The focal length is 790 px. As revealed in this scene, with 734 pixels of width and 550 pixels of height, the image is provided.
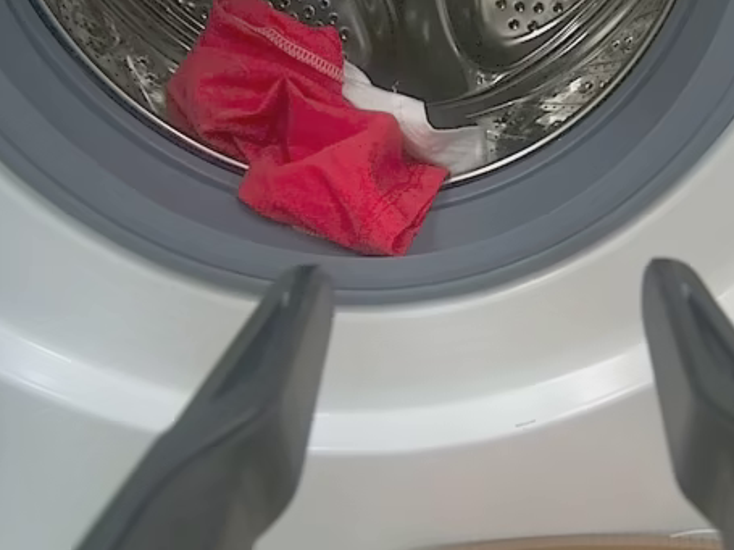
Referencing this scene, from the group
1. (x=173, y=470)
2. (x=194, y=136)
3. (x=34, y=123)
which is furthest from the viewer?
(x=194, y=136)

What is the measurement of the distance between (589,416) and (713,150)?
0.146 metres

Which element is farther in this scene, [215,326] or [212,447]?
[215,326]

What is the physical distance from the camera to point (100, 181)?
33.4 centimetres

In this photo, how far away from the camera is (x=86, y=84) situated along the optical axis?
363mm

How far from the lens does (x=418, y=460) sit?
0.405 meters

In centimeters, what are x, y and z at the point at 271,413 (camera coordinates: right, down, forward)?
(-1.0, 1.5, 8.7)

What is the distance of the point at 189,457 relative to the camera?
0.266 feet

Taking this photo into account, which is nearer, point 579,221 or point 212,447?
point 212,447

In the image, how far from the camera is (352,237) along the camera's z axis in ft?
1.188

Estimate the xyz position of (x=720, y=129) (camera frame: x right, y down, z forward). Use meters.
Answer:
(0.147, -0.060, 0.308)

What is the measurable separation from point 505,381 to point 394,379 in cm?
5.5

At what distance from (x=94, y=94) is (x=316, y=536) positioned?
253mm

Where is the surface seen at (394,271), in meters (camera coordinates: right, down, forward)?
(0.013, -0.001, 0.360)

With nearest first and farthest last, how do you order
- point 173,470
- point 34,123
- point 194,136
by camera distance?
point 173,470
point 34,123
point 194,136

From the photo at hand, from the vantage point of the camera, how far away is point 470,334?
37.9cm

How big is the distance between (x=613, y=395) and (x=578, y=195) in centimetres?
10.9

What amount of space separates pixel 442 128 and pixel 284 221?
9.3 centimetres

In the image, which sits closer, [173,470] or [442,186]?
[173,470]

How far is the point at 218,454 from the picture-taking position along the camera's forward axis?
0.268 ft

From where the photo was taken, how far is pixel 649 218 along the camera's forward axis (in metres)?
0.339

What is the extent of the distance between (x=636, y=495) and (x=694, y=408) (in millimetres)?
383

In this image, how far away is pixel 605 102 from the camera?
1.136 feet
